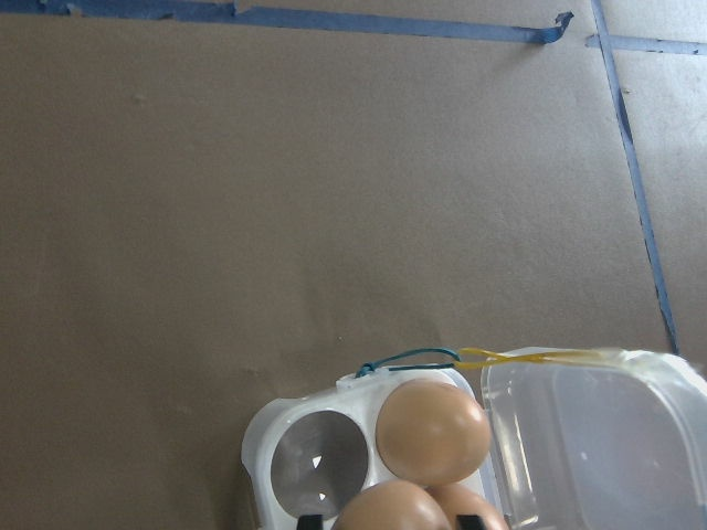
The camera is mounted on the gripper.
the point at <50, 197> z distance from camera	8 inches
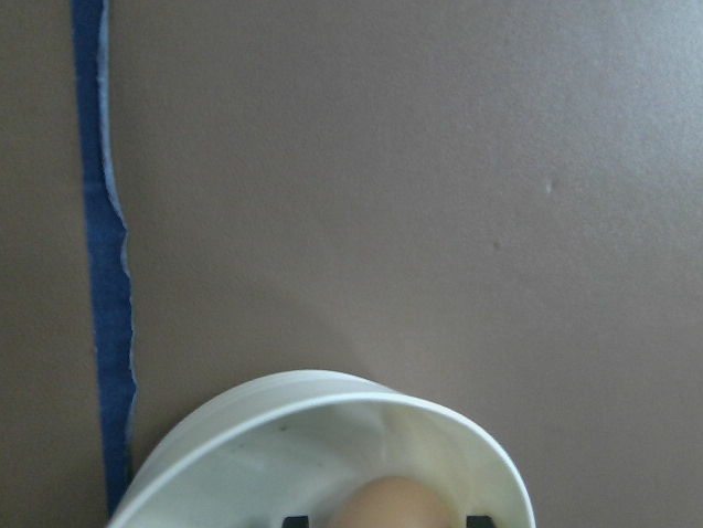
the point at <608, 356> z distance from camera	8 inches
